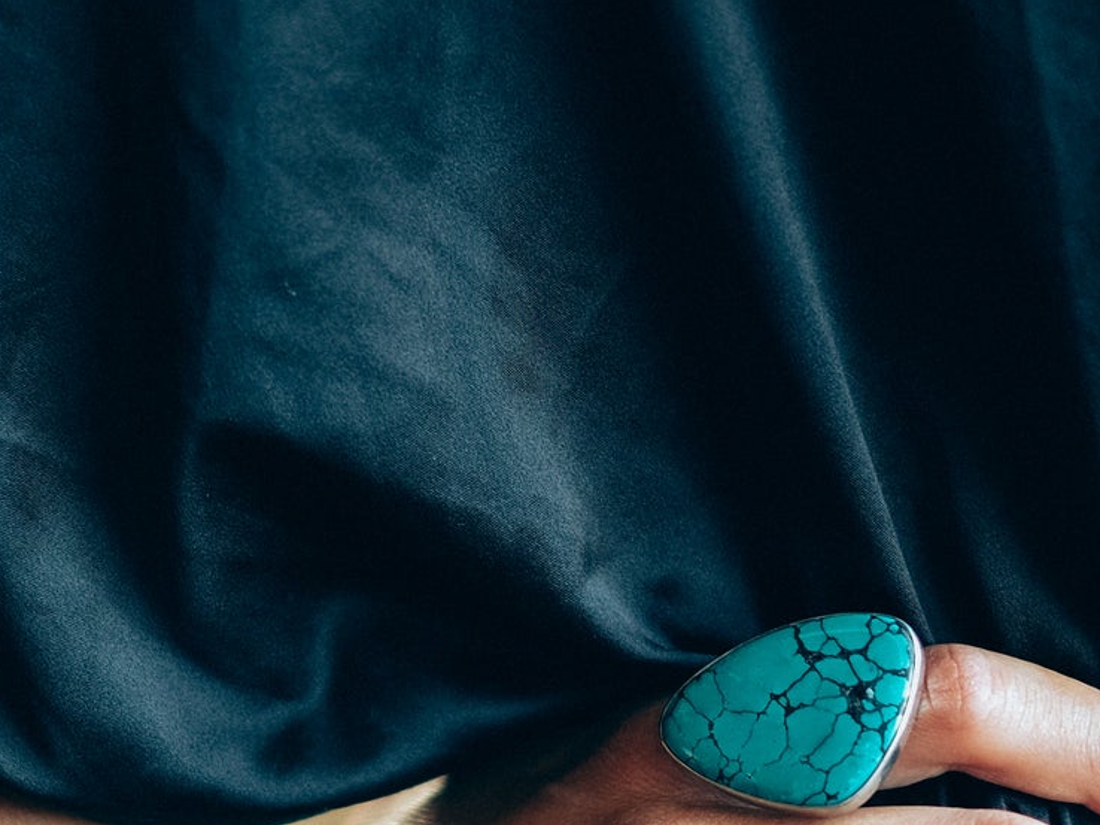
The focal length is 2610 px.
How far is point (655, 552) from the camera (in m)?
0.40
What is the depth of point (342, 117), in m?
0.38
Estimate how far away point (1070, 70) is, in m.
0.37
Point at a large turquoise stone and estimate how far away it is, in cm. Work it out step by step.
Position in the image: (801, 712)
Endpoints: (678, 760), (918, 661)
Size in pixels = √((918 - 678)² + (760 - 661)²) = 260 px
Physical size ≈ 3.9 cm
Distance from the camera = focal length × physical size / size in pixels = 2610 × 3.9 / 260 = 39.1 cm
